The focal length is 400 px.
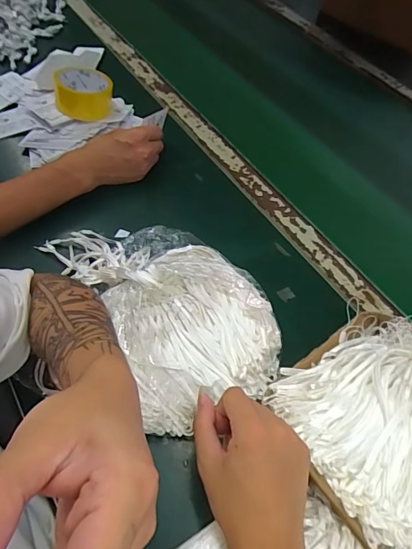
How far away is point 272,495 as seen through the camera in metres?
0.296

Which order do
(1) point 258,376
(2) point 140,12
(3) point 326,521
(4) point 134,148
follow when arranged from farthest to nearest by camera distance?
(2) point 140,12, (4) point 134,148, (1) point 258,376, (3) point 326,521

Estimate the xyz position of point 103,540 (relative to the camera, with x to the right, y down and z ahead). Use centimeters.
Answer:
(-3.5, 9.1, 13.7)

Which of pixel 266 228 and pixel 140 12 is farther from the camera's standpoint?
pixel 140 12

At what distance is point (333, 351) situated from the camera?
0.445 m

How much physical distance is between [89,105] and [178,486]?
587 millimetres

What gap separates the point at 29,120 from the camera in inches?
26.43

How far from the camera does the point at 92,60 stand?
81.2cm

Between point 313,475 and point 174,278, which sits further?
point 174,278

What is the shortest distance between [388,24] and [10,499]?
1049 mm

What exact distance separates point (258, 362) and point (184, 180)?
1.102 ft

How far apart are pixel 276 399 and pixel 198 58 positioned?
3.006 feet

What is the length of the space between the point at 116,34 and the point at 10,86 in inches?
10.29

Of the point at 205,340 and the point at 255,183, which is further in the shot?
the point at 255,183

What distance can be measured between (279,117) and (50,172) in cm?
63.8

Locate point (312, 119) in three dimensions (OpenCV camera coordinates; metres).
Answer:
(0.241, -0.352, 0.912)

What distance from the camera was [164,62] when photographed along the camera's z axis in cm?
110.3

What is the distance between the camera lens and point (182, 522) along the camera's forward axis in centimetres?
44.3

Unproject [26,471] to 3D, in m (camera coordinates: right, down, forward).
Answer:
(-0.068, 0.075, 0.153)

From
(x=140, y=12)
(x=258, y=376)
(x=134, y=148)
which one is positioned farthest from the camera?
(x=140, y=12)

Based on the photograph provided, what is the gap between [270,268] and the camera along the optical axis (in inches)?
21.58

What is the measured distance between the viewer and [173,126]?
2.338ft

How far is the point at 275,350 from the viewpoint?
0.462 metres
